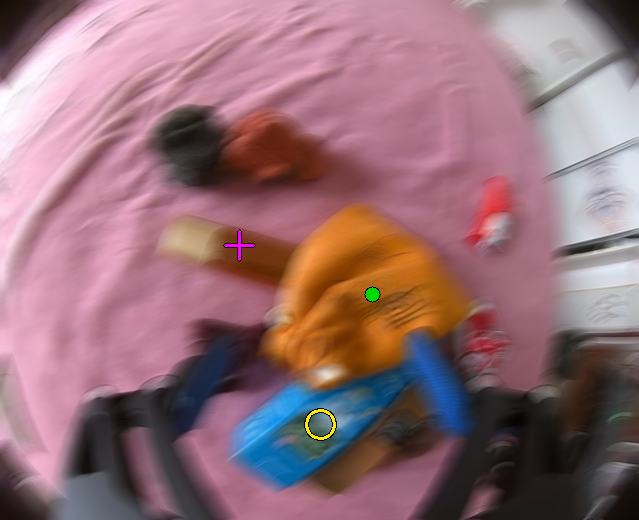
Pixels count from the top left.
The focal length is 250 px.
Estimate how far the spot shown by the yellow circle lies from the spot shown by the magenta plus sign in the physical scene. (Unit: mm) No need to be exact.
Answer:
Around 125 mm
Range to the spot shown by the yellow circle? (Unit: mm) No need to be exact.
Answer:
Around 128 mm
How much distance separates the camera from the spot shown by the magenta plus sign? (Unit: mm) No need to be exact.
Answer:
Around 154 mm
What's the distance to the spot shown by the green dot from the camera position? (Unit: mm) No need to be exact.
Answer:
Around 129 mm
